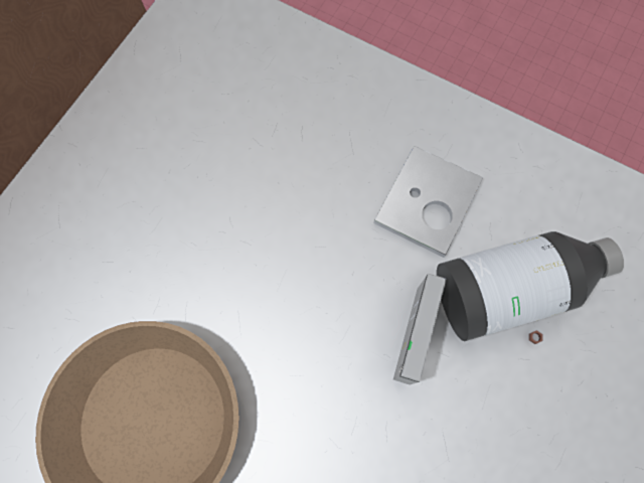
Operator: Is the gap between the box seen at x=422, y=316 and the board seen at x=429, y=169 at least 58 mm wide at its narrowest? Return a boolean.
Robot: False
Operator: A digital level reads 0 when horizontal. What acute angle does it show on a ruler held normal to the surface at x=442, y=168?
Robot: About 90°.
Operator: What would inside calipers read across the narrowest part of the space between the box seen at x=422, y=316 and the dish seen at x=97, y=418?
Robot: About 120 mm.
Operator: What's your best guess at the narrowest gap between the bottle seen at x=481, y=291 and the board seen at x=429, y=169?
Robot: About 16 mm.
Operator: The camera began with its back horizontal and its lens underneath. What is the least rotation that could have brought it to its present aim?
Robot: About 17°.
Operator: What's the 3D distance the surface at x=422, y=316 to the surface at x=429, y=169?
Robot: About 148 mm.
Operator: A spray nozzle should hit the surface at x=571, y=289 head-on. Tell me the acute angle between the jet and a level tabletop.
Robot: About 54°.
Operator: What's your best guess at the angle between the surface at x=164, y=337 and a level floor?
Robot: About 69°.
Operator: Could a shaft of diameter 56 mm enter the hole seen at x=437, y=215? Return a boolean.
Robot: False
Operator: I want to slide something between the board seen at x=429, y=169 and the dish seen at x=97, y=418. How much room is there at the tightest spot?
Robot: About 172 mm.
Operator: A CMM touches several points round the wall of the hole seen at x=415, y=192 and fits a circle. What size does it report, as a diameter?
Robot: About 10 mm.
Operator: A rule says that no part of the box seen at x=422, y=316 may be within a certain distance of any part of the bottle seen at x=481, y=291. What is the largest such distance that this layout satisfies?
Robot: About 4 mm.
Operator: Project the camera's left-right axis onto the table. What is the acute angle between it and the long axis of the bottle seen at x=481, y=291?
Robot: About 16°.
